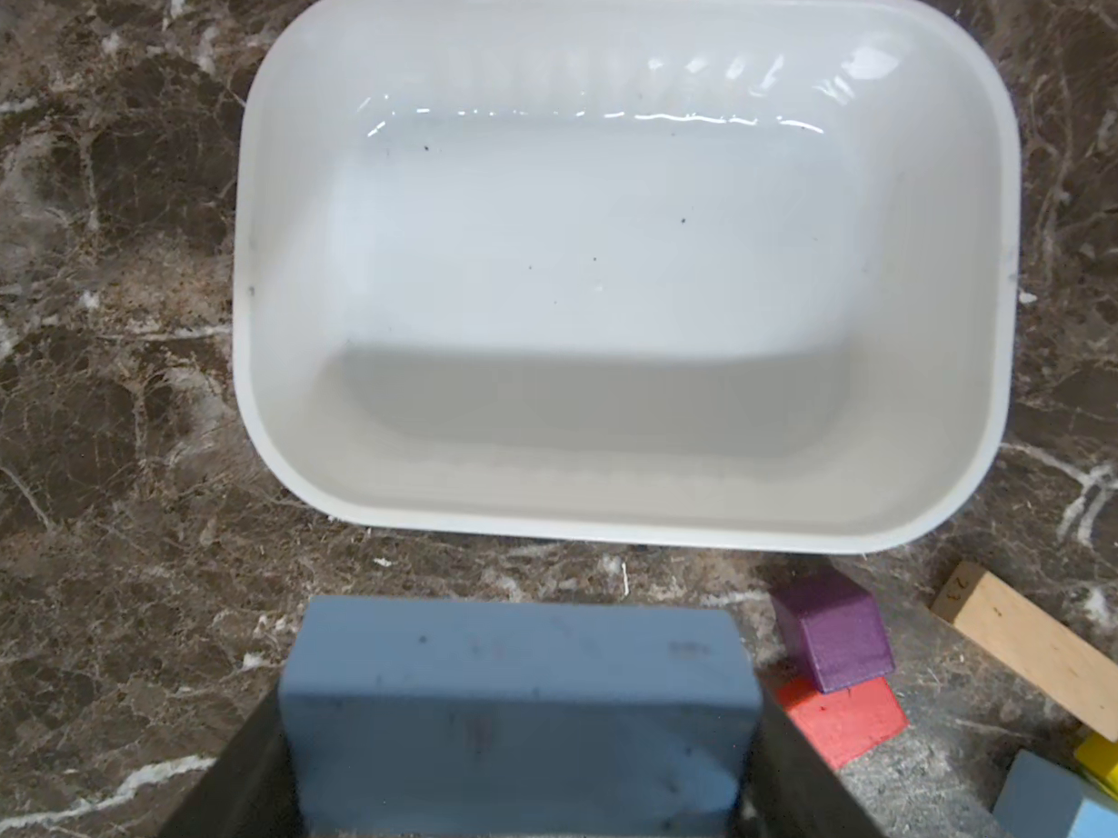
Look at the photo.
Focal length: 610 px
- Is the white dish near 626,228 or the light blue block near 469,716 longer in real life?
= white dish
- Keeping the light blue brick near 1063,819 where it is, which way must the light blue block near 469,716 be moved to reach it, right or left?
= right
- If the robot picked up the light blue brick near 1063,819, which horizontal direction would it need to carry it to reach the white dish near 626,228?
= left
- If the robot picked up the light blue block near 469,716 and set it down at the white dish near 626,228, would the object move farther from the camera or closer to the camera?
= farther
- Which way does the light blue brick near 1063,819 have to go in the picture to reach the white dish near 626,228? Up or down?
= up
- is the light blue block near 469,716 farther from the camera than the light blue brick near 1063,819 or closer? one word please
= closer
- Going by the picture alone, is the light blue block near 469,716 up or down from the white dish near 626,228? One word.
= down
